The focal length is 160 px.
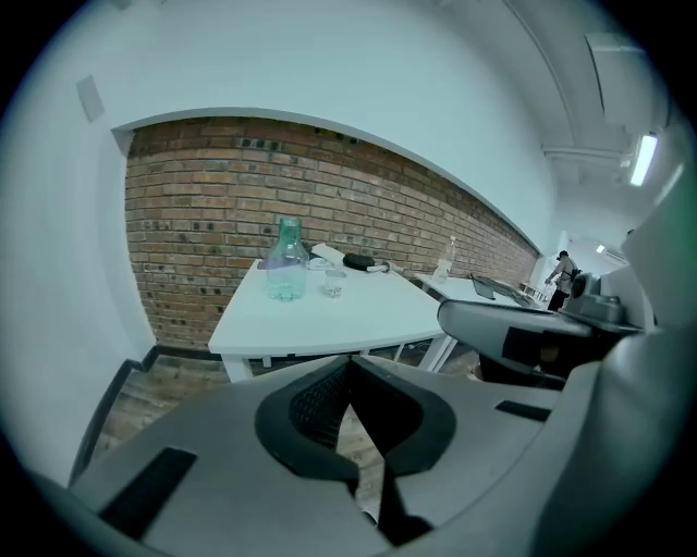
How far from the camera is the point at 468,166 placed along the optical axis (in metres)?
0.794

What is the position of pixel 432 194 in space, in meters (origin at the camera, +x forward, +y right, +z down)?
(0.952, 0.560, -0.555)

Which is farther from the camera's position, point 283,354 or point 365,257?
point 365,257

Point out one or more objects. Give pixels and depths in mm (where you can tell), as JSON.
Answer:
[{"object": "small clear cup", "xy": [334, 284]}, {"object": "white table", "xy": [359, 317], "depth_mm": 475}, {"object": "green-tinted glass carafe", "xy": [288, 261]}]

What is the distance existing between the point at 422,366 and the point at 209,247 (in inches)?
46.41

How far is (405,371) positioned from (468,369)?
1.797m

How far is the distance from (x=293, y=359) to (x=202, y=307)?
0.707 m

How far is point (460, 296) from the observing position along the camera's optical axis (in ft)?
2.820

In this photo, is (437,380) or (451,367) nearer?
(437,380)

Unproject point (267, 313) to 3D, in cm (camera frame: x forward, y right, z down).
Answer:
(40.5, -21.4, 9.6)

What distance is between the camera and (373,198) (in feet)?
2.788

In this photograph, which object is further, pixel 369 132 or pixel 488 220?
pixel 488 220

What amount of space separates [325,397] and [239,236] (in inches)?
34.12

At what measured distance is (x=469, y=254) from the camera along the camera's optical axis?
1.302 meters

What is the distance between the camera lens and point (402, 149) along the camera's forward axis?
66.7 centimetres

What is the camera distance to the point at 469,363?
4.246 feet

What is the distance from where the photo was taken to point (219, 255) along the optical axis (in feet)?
2.319

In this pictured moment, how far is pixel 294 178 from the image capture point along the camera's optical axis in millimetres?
692
